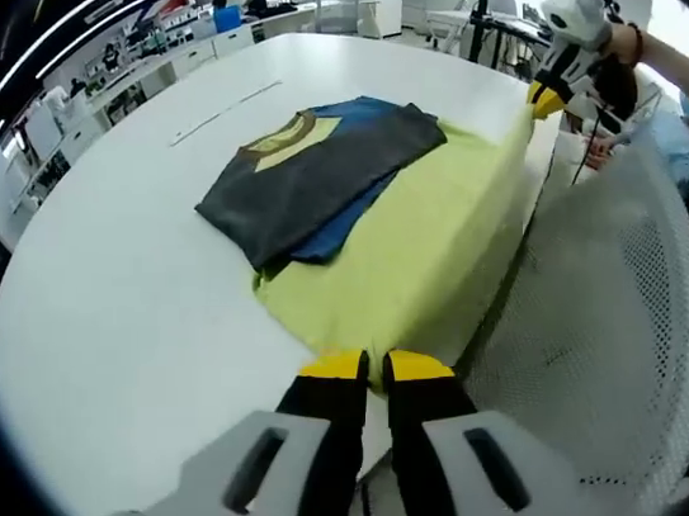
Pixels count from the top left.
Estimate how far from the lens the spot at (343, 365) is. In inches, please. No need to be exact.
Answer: 4 inches.
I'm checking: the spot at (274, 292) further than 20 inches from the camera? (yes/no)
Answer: No
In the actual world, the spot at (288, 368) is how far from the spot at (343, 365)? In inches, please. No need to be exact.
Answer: Straight line: 5 inches.
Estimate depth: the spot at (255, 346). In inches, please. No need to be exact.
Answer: It's 9 inches away.
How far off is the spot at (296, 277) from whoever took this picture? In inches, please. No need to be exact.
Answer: Roughly 10 inches.
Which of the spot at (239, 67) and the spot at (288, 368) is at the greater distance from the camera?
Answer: The spot at (239, 67) is the farther one.
